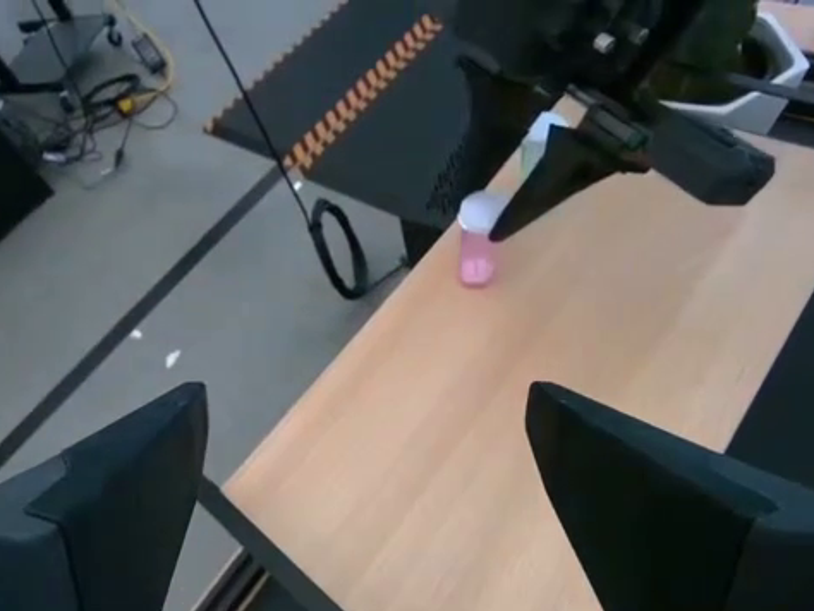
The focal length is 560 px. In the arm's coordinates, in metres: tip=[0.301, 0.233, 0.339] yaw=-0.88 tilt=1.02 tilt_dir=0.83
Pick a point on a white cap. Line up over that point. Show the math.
White cap: at (479, 210)
Going straight down, the gripper lands at: (443, 600)
Error right in the picture ~ 0.048 m
Error up in the picture ~ 0.180 m
Picture right, in the arm's axes = (cos(yaw), sin(yaw)) = (cos(-0.88), sin(-0.88)) = (0.637, -0.771)
Picture up, in the arm's axes = (-sin(yaw), cos(yaw)) = (0.771, 0.637)
Move = error right * picture right + error up * picture up = 0.048 * (0.637, -0.771) + 0.180 * (0.771, 0.637) = (0.169, 0.078) m
New position = tip + move = (0.301, 0.233) + (0.169, 0.078) = (0.470, 0.311) m
Length of the move = sqrt(0.169**2 + 0.078**2) = 0.186 m
Lined up before moving (within 0.02 m)? 0.186 >= 0.02, so no
